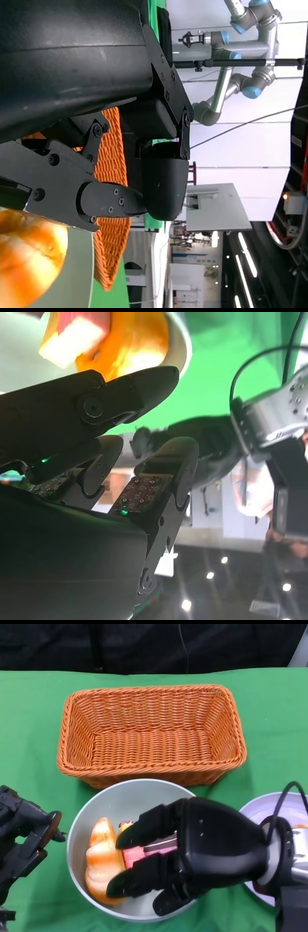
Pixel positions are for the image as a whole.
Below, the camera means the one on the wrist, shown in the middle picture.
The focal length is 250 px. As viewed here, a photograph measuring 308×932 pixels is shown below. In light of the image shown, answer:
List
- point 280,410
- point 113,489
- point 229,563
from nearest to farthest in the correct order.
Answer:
1. point 280,410
2. point 113,489
3. point 229,563

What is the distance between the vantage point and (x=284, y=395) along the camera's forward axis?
0.225m

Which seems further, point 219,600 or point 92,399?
point 219,600

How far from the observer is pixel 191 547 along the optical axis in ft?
13.528

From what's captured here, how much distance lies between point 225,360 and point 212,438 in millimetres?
166

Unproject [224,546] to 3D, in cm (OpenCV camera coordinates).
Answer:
(112.9, 129.6, 400.9)

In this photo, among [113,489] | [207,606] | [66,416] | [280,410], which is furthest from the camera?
[207,606]

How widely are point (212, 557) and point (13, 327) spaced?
431.1 cm

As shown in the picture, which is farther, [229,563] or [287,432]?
[229,563]

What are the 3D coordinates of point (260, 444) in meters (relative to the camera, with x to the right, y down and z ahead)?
(0.108, -0.022, 0.253)

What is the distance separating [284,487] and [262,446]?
4.7 cm

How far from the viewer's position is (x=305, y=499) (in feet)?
0.791

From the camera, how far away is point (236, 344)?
0.319m

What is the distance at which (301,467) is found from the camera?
0.806 feet

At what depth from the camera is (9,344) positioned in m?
0.233

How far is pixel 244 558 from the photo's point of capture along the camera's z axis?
4156 millimetres

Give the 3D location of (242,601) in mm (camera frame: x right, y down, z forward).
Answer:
(1226, 1887, 3445)

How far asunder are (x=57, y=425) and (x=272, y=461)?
23.4 cm

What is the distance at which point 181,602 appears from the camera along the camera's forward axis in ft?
11.760

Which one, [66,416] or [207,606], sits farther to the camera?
[207,606]

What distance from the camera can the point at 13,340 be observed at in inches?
9.20

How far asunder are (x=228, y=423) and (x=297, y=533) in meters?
0.127

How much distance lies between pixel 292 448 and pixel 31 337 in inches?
11.07
